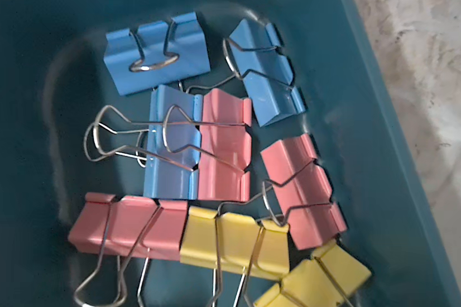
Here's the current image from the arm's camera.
The span of the pink binder clip at (222, 177) from edge to edge is 26 mm.
Based on the photo, the length of the pink binder clip at (222, 177) is estimated at 52 mm.
